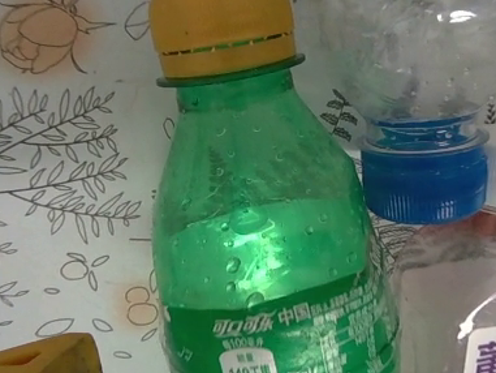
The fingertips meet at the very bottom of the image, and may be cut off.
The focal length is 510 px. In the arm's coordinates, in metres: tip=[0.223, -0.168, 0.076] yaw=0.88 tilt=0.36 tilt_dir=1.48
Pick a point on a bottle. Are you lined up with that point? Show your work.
Bottle: at (279, 307)
Where the gripper would land: (305, 332)
Error right in the picture ≈ -0.005 m
Error up in the picture ≈ 0.006 m
Picture right, in the arm's axes = (cos(yaw), sin(yaw)) = (cos(0.88), sin(0.88)) = (0.637, 0.771)
Picture up, in the arm's axes = (-sin(yaw), cos(yaw)) = (-0.771, 0.637)
Move = error right * picture right + error up * picture up = -0.005 * (0.637, 0.771) + 0.006 * (-0.771, 0.637) = (-0.008, 0.000) m
New position = tip + move = (0.223, -0.168) + (-0.008, 0.000) = (0.215, -0.168) m
Distance to move = sqrt((-0.008)^2 + 0.000^2) = 0.008 m
Lined up (within 0.02 m)? 0.008 < 0.02, so yes
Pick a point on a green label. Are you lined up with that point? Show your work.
Green label: at (276, 363)
Where the gripper would land: (305, 332)
Error right in the picture ≈ -0.006 m
Error up in the picture ≈ -0.006 m
Picture right, in the arm's axes = (cos(yaw), sin(yaw)) = (cos(0.88), sin(0.88)) = (0.637, 0.771)
Picture up, in the arm's axes = (-sin(yaw), cos(yaw)) = (-0.771, 0.637)
Move = error right * picture right + error up * picture up = -0.006 * (0.637, 0.771) + (-0.006) * (-0.771, 0.637) = (0.001, -0.008) m
New position = tip + move = (0.223, -0.168) + (0.001, -0.008) = (0.224, -0.176) m
Distance to move = sqrt(0.001^2 + (-0.008)^2) = 0.008 m
Lined up (within 0.02 m)? 0.008 < 0.02, so yes
